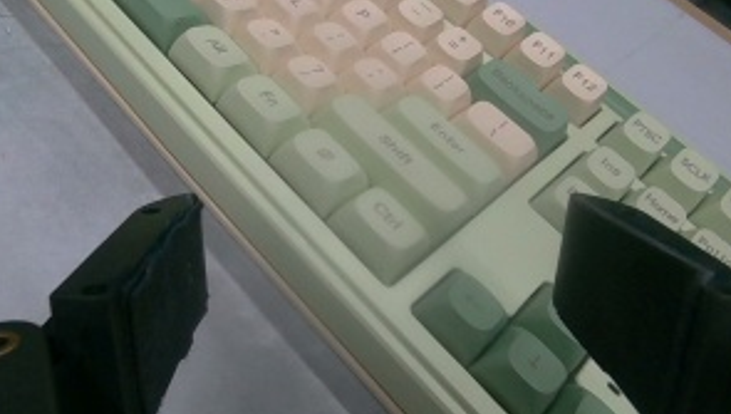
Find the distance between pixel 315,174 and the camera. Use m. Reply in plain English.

The depth of pixel 315,174 is 0.138m.

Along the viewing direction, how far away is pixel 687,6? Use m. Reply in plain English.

The estimated depth of pixel 687,6 from the camera is 0.435m.

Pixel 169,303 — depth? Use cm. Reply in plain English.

From where the picture was taken, pixel 169,303 is about 8.0cm away.

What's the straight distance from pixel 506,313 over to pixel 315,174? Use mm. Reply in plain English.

The direct distance between pixel 506,313 and pixel 315,174 works out to 59mm.

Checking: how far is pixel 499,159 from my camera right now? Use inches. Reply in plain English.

Looking through the camera, pixel 499,159 is about 6.5in away.

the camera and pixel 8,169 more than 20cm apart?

no

